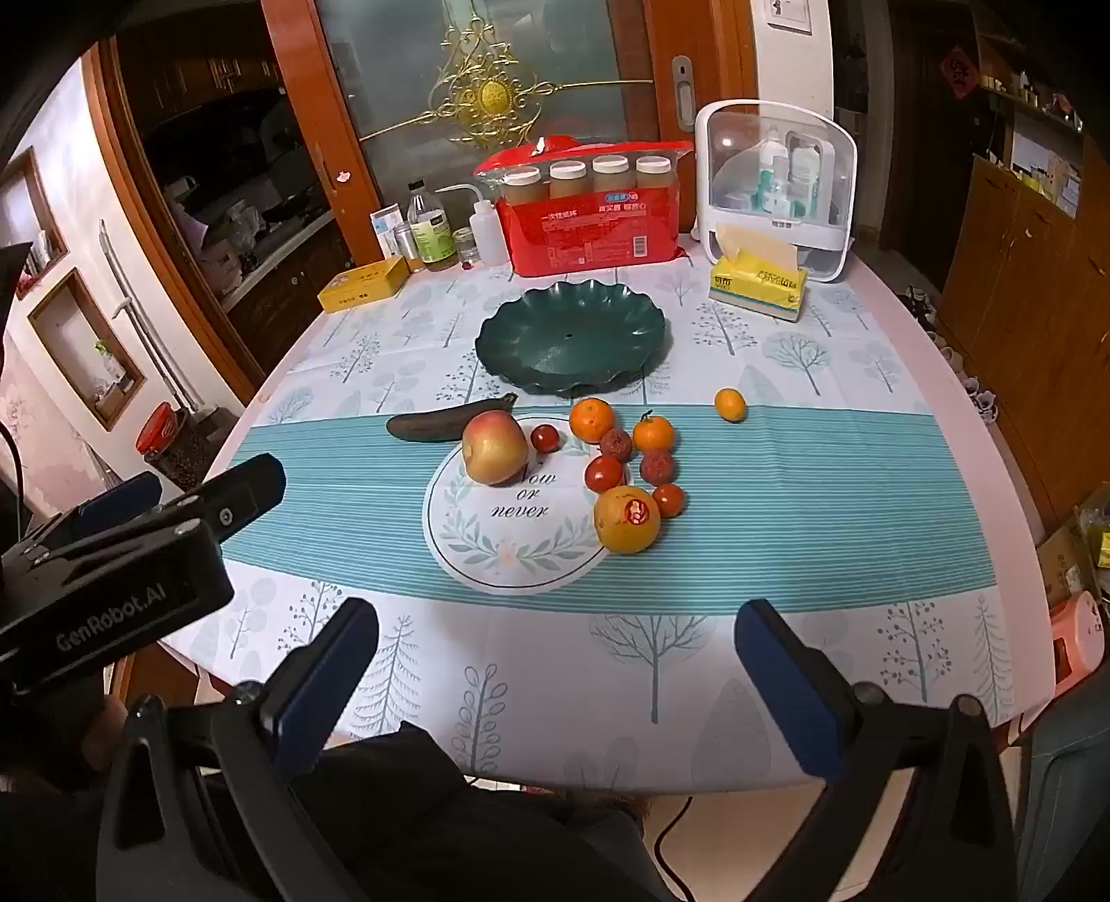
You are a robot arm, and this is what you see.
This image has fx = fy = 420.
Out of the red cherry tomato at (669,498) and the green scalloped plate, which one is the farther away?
green scalloped plate
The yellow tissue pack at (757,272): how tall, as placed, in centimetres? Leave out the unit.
8.1
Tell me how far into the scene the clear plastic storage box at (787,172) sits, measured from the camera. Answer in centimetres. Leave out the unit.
47.2
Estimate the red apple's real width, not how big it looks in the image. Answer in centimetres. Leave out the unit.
6.1
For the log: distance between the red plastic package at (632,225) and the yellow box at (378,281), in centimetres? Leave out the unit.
48.0
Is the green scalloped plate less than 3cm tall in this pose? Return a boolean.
true
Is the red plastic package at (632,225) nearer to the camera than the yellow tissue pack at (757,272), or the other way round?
yellow tissue pack
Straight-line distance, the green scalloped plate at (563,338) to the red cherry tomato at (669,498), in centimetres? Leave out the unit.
28.0
